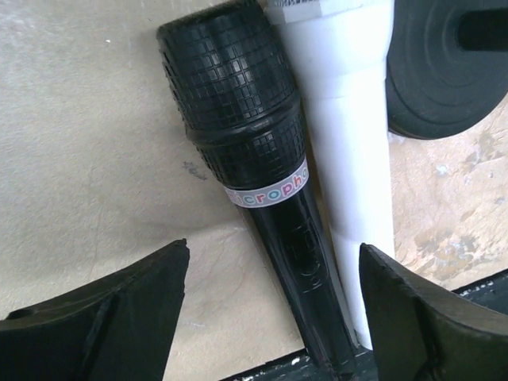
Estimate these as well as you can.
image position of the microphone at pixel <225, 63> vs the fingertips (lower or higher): higher
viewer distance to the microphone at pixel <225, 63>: 4.0 in
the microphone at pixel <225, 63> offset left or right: left: 0.5 in
